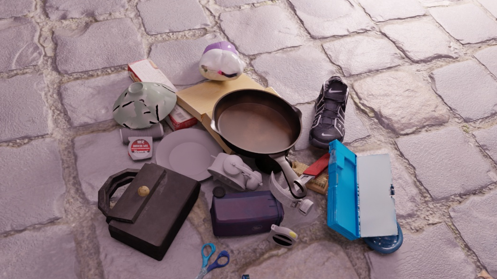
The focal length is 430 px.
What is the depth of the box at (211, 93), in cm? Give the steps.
Opposite edges: (176, 92), (277, 94)
Actual size across the line of sight ≈ 28.1 cm
Apparent size = √((277 - 176)² + (94 - 92)²) = 101 px
Depth = focal length · actual size / apparent size = 430 · 28.1 / 101 = 119.6 cm
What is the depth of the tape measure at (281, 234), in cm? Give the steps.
Opposite edges: (269, 232), (296, 240)
Actual size across the line of sight ≈ 6.4 cm
Apparent size = √((296 - 269)² + (240 - 232)²) = 28 px
Depth = focal length · actual size / apparent size = 430 · 6.4 / 28 = 98.3 cm
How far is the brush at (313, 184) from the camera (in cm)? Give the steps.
Opposite edges: (292, 167), (328, 177)
Actual size across the line of sight ≈ 9.8 cm
Apparent size = √((328 - 292)² + (177 - 167)²) = 37 px
Depth = focal length · actual size / apparent size = 430 · 9.8 / 37 = 113.9 cm
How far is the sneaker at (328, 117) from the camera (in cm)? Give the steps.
Opposite edges: (338, 76), (324, 149)
Actual size across the line of sight ≈ 20.7 cm
Apparent size = √((338 - 324)² + (149 - 76)²) = 74 px
Depth = focal length · actual size / apparent size = 430 · 20.7 / 74 = 120.3 cm
